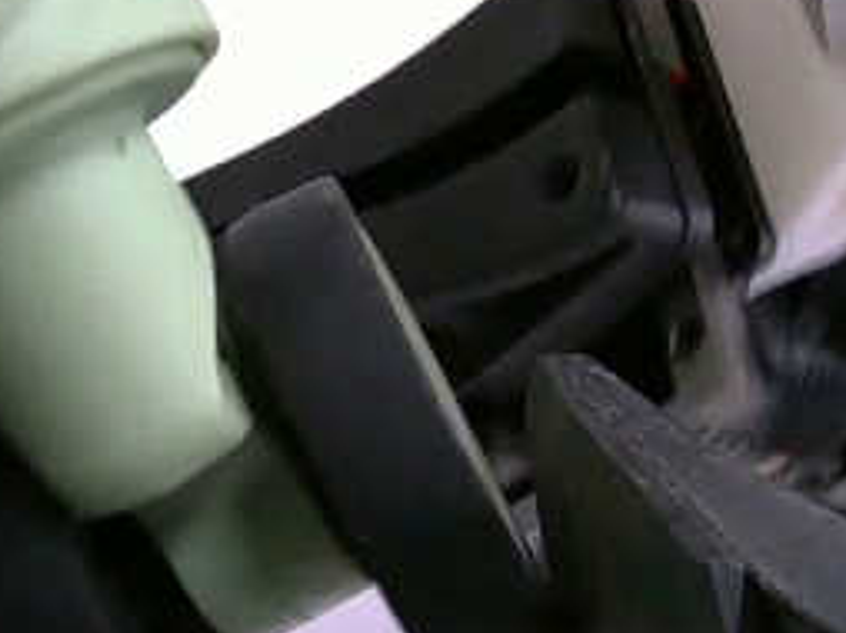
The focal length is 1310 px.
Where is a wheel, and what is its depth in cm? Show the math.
Position in the image: (364, 484)
Endpoints: (313, 490), (459, 411)
Apparent span = sqrt((459 - 313)^2 + (490 - 411)^2) = 166 px
True span: about 1.6 cm
Distance from the camera = focal length * true span / apparent span = 1310 * 1.6 / 166 = 12.6 cm
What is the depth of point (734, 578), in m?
0.082
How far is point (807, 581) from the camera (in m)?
0.081
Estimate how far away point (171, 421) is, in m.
0.120
